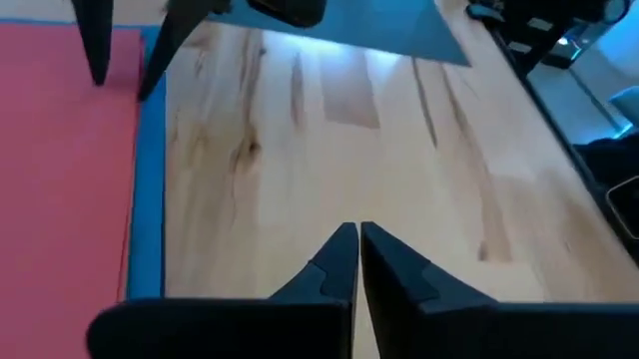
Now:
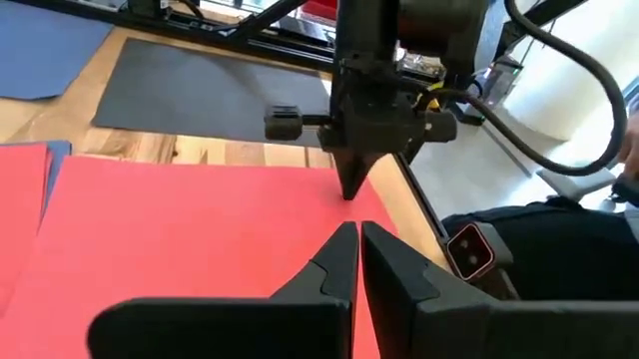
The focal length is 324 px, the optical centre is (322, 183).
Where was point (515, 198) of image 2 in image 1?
hidden
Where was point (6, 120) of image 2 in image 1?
out of view
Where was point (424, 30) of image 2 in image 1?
moved
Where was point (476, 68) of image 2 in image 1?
moved
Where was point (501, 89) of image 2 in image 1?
[602, 21]
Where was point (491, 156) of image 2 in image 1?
[575, 103]
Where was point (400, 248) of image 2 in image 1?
on the gripper
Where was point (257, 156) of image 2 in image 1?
[357, 65]
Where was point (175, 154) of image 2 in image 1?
[262, 52]
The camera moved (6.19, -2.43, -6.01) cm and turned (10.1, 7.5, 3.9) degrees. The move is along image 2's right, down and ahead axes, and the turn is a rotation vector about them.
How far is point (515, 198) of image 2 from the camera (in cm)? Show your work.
In image 1: hidden, so can't triangulate
Depth by eye: about 197.5 cm
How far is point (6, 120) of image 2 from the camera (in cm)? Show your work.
In image 1: out of view, so can't triangulate
Depth by eye: about 30.1 cm
